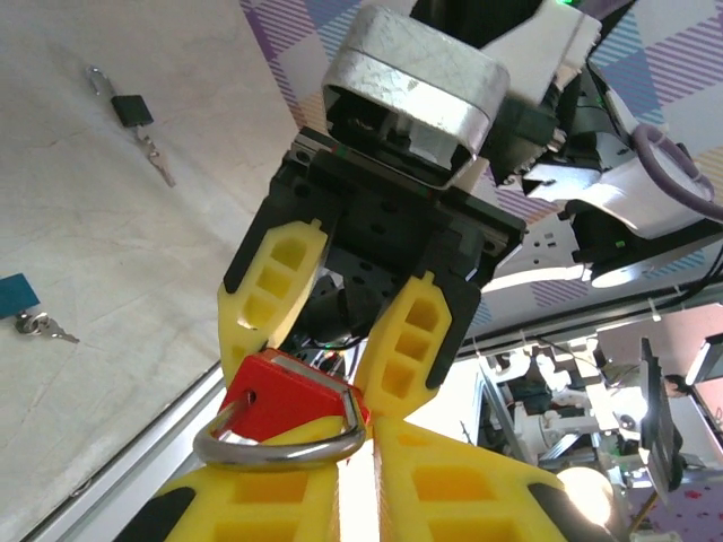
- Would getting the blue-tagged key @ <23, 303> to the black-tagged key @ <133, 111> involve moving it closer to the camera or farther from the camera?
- farther
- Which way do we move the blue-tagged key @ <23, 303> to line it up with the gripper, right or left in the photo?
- right
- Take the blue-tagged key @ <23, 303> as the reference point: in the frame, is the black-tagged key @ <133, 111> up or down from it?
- up
